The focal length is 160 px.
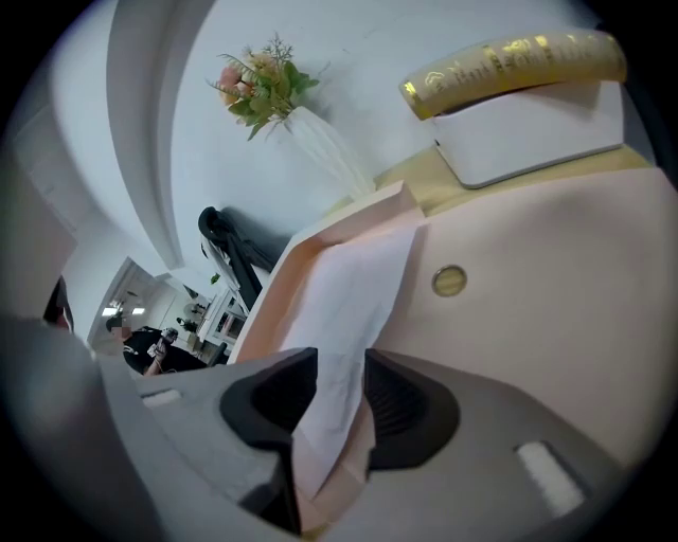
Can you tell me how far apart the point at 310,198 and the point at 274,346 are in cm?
40.5

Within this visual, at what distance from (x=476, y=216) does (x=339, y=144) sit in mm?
240

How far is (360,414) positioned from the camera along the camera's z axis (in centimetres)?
10.3

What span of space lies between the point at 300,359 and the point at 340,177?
0.298m

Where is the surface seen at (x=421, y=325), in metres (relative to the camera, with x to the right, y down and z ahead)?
(0.067, 0.046, 0.119)

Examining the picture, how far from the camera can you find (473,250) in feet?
0.381

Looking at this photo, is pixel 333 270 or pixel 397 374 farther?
pixel 333 270

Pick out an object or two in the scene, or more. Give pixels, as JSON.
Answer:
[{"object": "pink folder", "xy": [550, 318]}]

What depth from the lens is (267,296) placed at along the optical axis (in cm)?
22.0

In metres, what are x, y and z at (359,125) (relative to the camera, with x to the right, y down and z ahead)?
(0.041, -0.299, 0.263)

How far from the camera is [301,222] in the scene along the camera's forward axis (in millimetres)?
547

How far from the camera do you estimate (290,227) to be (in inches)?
22.71

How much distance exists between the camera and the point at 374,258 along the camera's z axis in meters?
0.198

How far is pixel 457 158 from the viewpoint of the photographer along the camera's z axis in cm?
13.7

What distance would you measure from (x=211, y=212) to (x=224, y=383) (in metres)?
0.705

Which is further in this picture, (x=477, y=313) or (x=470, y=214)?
(x=470, y=214)

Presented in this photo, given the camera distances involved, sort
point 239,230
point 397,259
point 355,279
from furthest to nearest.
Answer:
1. point 239,230
2. point 355,279
3. point 397,259

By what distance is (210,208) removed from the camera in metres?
0.499
